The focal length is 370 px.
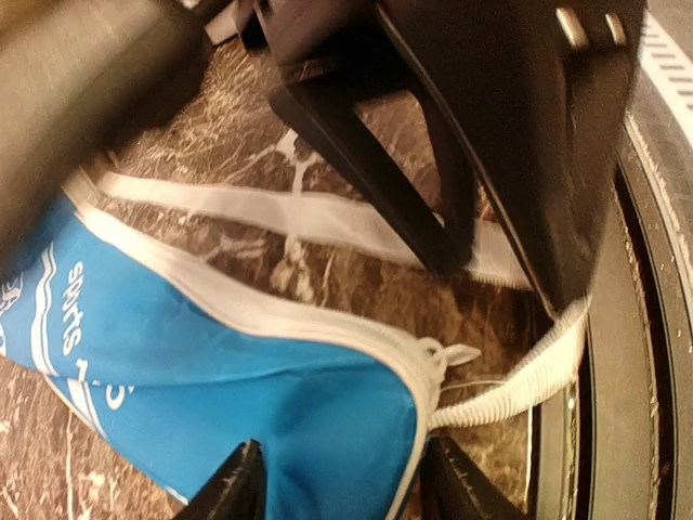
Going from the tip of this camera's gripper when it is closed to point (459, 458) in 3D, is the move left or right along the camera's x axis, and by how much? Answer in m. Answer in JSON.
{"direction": "right", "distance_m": 0.026}

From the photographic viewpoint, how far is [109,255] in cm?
19.2

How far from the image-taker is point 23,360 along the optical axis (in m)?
0.170

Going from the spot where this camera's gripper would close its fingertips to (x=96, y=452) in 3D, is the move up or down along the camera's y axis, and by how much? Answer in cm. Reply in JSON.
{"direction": "down", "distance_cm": 4.8}

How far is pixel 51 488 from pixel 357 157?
0.835ft

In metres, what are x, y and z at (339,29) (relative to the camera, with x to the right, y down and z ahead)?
(0.000, -0.047, 0.066)

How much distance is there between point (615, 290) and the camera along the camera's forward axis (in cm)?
10.0

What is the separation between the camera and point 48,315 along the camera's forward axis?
0.576ft

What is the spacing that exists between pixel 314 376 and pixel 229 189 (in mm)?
125

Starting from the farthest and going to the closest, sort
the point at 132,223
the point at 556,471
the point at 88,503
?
the point at 132,223 > the point at 88,503 > the point at 556,471

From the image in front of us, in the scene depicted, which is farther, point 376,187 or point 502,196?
point 376,187

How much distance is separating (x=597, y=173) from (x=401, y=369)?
0.079 metres

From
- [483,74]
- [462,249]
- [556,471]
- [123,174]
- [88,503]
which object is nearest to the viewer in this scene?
[483,74]

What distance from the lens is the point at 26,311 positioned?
0.190 meters

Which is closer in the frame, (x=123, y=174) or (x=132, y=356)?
(x=132, y=356)

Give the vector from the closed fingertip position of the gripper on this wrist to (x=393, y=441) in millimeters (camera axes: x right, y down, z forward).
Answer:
(14, -2, 6)

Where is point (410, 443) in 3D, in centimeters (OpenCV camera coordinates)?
(2.1, 5.2, 9.7)

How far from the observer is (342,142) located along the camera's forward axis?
9.4 centimetres

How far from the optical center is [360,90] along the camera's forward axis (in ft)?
0.311

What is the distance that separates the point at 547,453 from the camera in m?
0.088

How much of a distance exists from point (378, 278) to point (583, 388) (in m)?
0.082

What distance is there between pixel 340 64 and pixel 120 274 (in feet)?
0.520

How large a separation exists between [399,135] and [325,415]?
128 millimetres

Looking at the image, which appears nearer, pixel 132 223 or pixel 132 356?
pixel 132 356

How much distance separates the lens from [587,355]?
0.097 meters

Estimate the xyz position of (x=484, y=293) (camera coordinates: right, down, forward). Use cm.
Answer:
(5.0, 1.1, 12.0)

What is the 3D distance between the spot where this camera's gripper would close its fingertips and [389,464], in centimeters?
1.3
